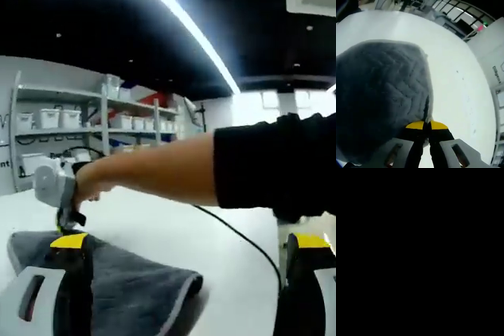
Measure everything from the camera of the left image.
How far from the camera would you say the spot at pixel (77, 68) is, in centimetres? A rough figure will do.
It's about 252 centimetres away.
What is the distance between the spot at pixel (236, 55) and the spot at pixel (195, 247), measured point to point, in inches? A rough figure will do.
Close to 161 inches.
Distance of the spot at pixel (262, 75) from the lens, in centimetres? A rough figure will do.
Roughly 380 centimetres.
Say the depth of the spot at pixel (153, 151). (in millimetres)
Roughly 231 millimetres.
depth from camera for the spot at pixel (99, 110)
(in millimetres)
The depth is 3042 millimetres.
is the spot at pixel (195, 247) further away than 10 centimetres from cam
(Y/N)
Y
